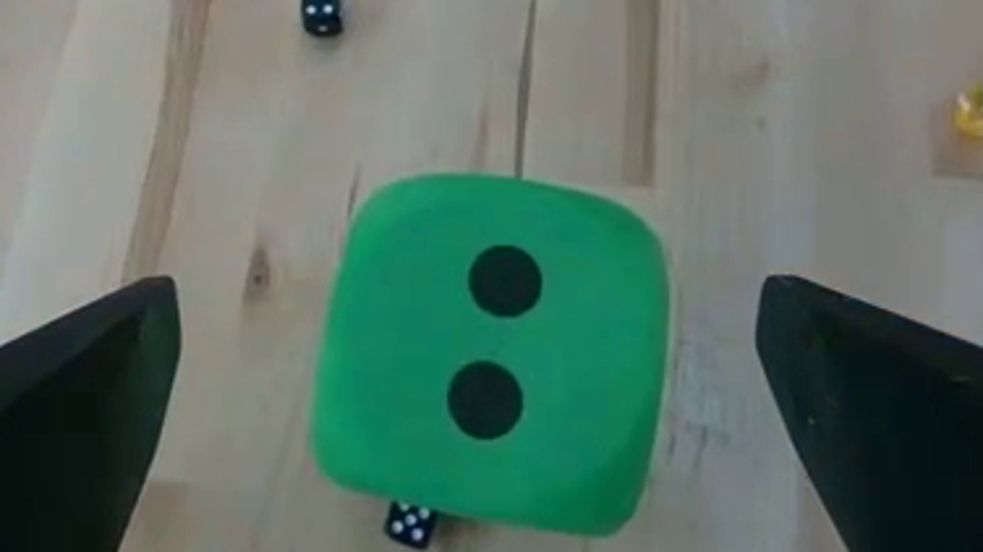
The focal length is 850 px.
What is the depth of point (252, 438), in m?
0.266
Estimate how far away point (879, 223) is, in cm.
26.7
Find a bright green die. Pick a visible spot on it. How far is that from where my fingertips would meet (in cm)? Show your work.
Where the fingertips would meet: at (475, 307), depth ≈ 11.0 cm
Bright green die: at (498, 325), depth ≈ 19.2 cm
Forward = object depth - fingertip depth = 19.2 - 11.0 = 8.2 cm
Right of the fingertips ≈ 1.3 cm
Down from the fingertips ≈ 1.9 cm
Distance = √(forward² + right² + down²) = √(8.2² + 1.3² + 1.9²) = 8.5 cm
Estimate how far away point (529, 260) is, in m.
0.196
